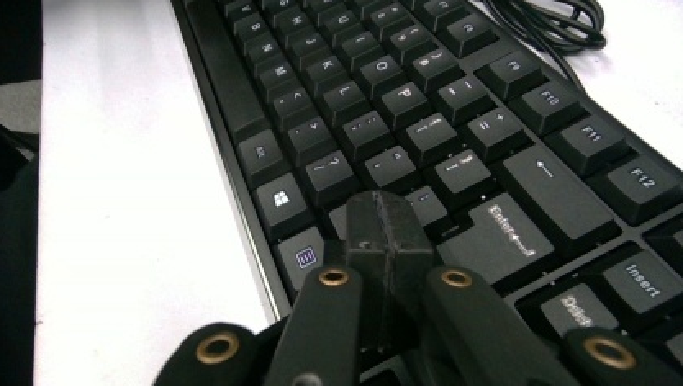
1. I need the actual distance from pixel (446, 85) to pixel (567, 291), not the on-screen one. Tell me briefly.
Somewhere around 3 in.
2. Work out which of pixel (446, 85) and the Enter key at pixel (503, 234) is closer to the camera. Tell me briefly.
Looks like the Enter key at pixel (503, 234).
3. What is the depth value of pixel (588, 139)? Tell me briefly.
Approximately 4 in.
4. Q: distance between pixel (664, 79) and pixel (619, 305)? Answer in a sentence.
It's about 4 in.
